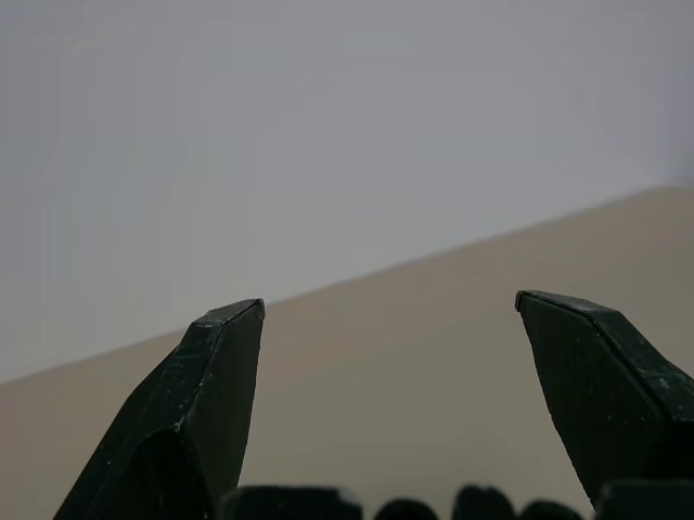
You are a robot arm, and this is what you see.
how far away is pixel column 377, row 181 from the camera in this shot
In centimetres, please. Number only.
54.0
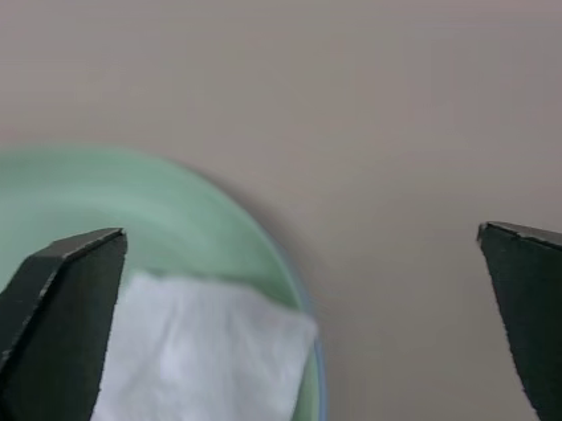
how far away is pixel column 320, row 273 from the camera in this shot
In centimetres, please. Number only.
21.3
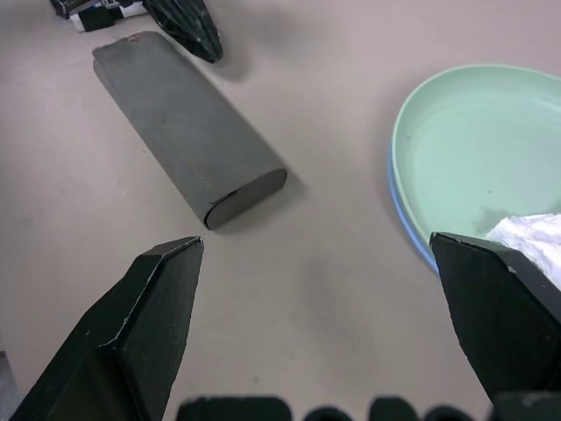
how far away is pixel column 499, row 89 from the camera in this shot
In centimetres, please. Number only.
26.3
